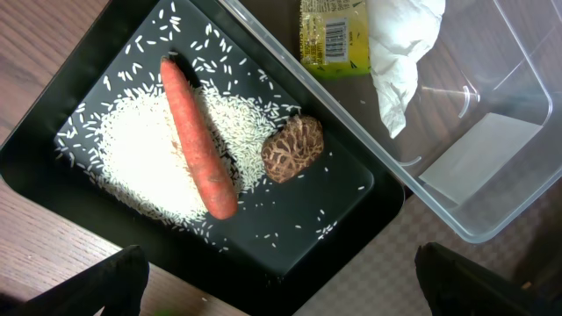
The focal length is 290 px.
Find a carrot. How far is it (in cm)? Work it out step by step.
Position in the image: (212, 179)
Opposite edges: (160, 63), (228, 217)
Size in the image = √((228 − 160)² + (217 − 63)²) = 168 px
Real size ≈ 13.2 cm
Distance from the camera = focal length × real size / size in the image = 290 × 13.2 / 168 = 22.8 cm
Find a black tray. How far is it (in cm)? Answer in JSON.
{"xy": [264, 277], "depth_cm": 30.9}
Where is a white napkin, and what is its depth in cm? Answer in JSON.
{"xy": [405, 20], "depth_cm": 21.8}
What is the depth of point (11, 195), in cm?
23.5
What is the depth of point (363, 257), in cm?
32.6
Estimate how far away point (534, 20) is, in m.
0.265
